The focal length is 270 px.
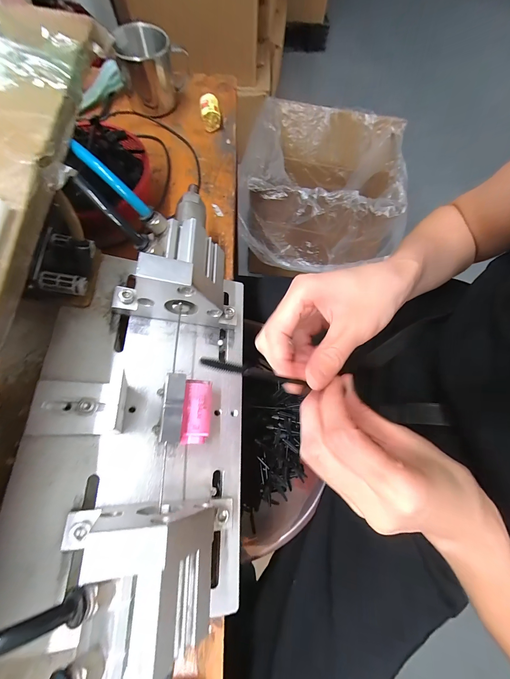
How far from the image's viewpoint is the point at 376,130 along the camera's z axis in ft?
2.860

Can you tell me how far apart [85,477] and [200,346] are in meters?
0.130

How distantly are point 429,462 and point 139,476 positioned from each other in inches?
7.64

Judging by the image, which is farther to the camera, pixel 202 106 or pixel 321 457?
pixel 202 106

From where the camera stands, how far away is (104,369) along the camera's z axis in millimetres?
216

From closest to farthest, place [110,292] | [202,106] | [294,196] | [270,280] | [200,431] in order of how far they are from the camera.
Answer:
[200,431] → [110,292] → [202,106] → [270,280] → [294,196]

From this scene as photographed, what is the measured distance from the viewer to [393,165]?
0.782 metres

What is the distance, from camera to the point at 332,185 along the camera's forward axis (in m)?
1.030

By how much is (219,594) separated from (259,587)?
19.6 cm

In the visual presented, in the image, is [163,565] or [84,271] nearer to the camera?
[163,565]

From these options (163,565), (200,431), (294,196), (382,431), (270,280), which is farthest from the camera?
(294,196)

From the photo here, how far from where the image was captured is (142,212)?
0.202 metres

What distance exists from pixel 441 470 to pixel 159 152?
17.94 inches

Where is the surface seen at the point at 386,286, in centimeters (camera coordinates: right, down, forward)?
(8.8, -3.5, 18.2)

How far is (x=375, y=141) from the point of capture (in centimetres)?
88.4

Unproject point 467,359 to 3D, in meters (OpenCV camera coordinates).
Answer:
(0.206, 0.020, 0.263)

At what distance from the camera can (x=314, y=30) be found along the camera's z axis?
5.047 feet

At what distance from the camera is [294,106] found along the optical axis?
0.840 meters

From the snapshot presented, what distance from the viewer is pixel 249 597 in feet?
1.089

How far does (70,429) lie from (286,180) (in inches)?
34.39

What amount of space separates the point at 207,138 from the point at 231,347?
1.064 ft

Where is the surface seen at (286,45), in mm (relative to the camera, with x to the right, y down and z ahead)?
(205, -1912, 1764)

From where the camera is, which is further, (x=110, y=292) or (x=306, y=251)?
(x=306, y=251)
